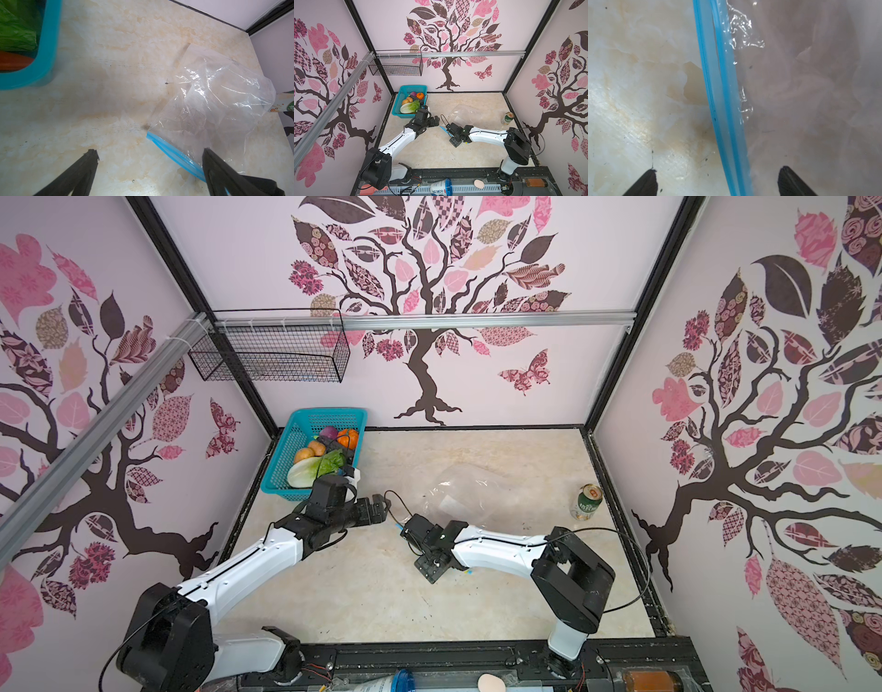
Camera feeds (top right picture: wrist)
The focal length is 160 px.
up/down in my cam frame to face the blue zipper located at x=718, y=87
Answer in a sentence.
Go up to aim at the blue zipper located at x=718, y=87.
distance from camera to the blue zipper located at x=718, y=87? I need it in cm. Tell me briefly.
12.8 cm from the camera.
